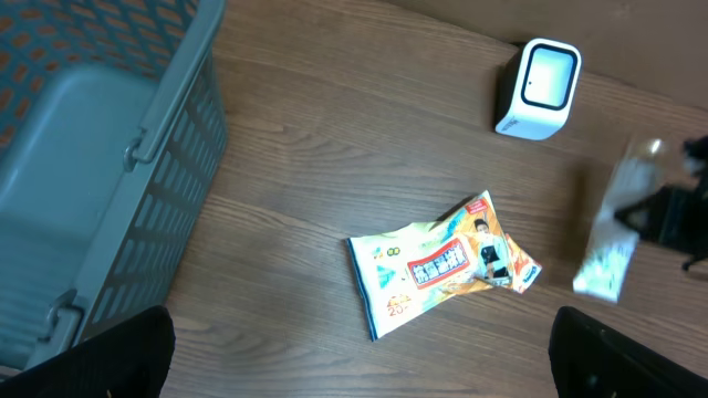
left or right from the gripper to the packet at <431, 261>	right
remaining stroke from fingertips to the packet at <431, 261>	31.7 cm
